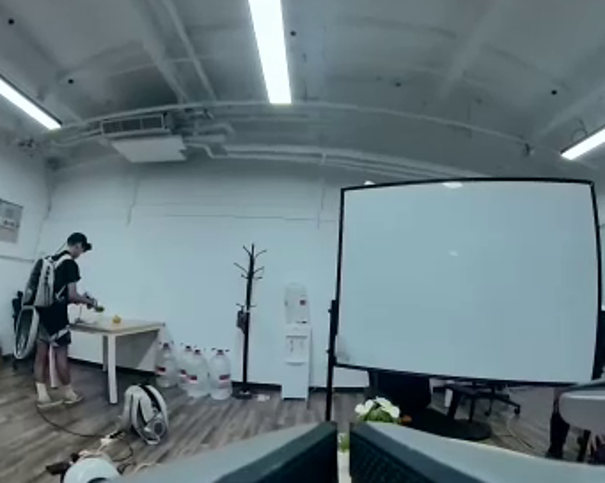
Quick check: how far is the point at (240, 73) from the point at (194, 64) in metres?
I'd say 0.53 m.
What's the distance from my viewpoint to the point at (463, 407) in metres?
Roughly 2.23 m from the viewpoint.
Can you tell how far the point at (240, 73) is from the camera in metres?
Estimated at 2.87 m.
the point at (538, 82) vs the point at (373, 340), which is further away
The point at (538, 82) is the more distant one.
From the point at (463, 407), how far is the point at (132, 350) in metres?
Around 4.09 m.
